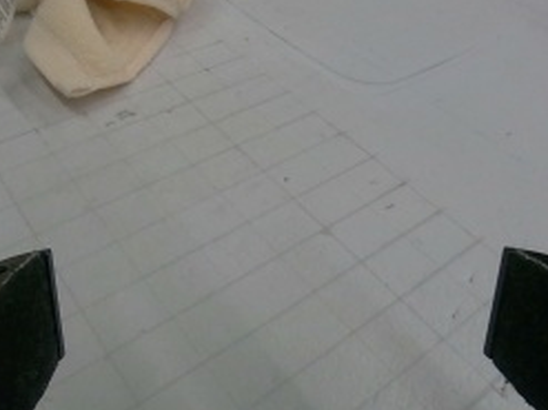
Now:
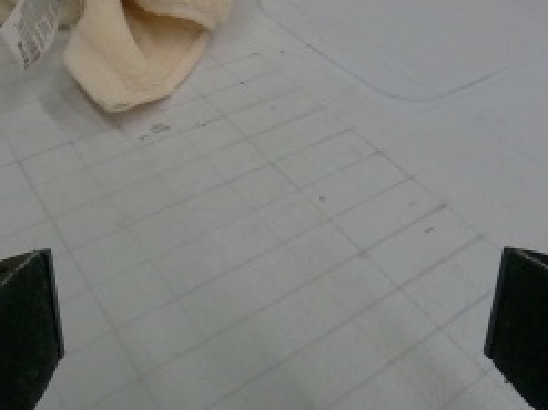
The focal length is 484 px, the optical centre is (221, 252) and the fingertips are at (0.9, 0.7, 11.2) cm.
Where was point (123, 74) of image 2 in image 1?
[82, 59]
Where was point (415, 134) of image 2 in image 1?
[377, 116]
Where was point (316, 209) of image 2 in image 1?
[280, 189]
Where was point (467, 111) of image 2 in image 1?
[426, 94]
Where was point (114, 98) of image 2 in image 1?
[73, 83]
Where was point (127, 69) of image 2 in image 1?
[87, 55]
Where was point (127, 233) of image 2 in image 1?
[94, 216]
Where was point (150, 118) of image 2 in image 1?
[115, 104]
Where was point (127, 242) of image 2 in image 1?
[94, 225]
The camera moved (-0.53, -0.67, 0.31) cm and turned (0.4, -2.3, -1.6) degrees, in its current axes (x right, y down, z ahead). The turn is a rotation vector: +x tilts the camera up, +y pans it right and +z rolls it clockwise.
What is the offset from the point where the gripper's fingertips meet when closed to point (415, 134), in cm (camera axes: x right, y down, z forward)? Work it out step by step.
Same point in image 1: (377, 116)
Lens distortion: small
Without the rotation = (377, 116) rotated by (-0.4, 2.3, 1.6) degrees = (402, 122)
Disparity in x = 402 - 415 = -13 px
Pixels from centre = 402 - 221 = 181 px
Depth = (focal length · move right - pixels from centre · move ahead) / disparity = (484 · (-0.53) - 181 · 0.31) / (-13) = (-256.52 - 56.11) / (-13) = -312.63 / (-13) = 24.0 cm
Right of the camera = (x - centre x) · depth / focal length = (415 - 221) · 24.0 / 484 = 9.6 cm
Down from the camera = (y - centre y) · depth / focal length = (134 - 252) · 24.0 / 484 = -5.9 cm
Offset = (right, down, depth) - fingertips = (9.6, -5.9, 24.0) - (0.9, 0.7, 11.2) = (8.7, -6.6, 12.8) cm
Would the fingertips close on that exact spot? no
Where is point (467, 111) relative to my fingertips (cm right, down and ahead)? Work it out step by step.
Same point in image 1: (426, 94)
Lens distortion: small
Without the rotation = (426, 94) rotated by (-0.4, 2.3, 1.6) degrees = (453, 101)
Disparity in x = 453 - 467 = -14 px
Pixels from centre = 453 - 221 = 232 px
Depth = (focal length · move right - pixels from centre · move ahead) / disparity = (484 · (-0.53) - 232 · 0.31) / (-14) = (-256.52 - 71.92) / (-14) = -328.44 / (-14) = 23.5 cm
Right of the camera = (x - centre x) · depth / focal length = (467 - 221) · 23.5 / 484 = 11.9 cm
Down from the camera = (y - centre y) · depth / focal length = (111 - 252) · 23.5 / 484 = -6.8 cm
Offset = (right, down, depth) - fingertips = (11.9, -6.8, 23.5) - (0.9, 0.7, 11.2) = (11.0, -7.5, 12.3) cm
Would the fingertips close on that exact spot? no
